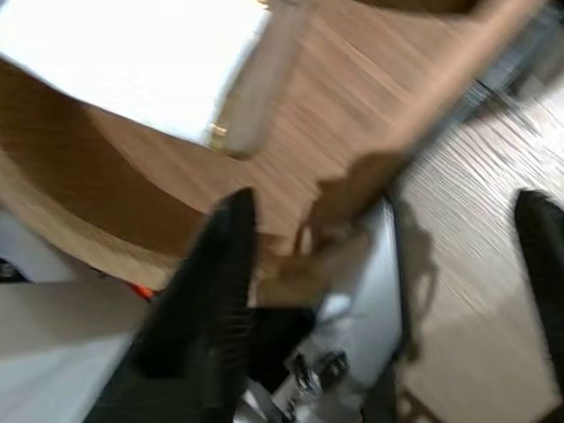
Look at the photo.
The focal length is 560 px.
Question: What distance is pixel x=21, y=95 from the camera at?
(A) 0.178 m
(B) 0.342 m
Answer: B

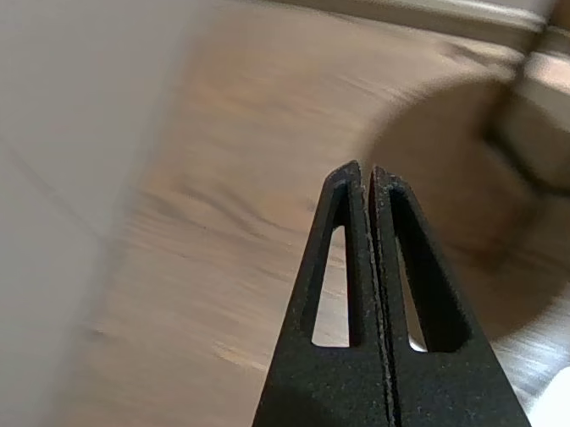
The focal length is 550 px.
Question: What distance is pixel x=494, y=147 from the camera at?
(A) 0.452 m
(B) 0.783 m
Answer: B

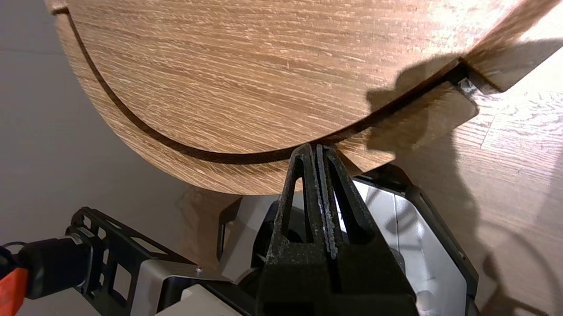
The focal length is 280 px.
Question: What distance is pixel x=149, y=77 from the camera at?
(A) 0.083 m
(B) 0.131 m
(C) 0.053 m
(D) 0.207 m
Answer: D

